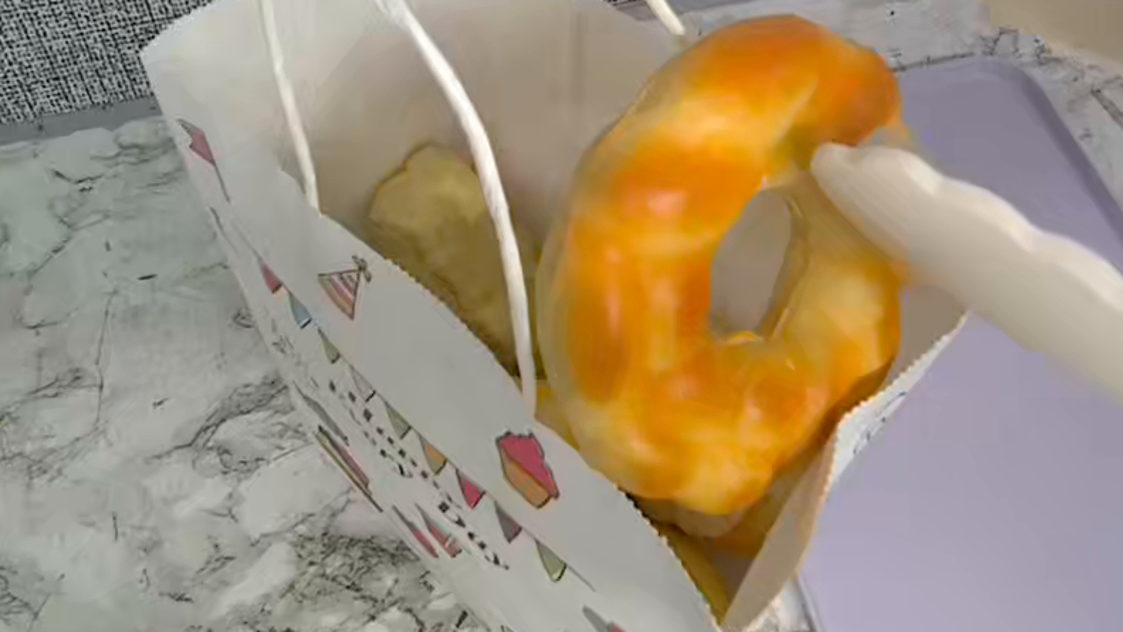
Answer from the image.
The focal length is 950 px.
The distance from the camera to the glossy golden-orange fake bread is eighteen centimetres.
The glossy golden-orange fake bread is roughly nine centimetres across.
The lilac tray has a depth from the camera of forty-seven centimetres.
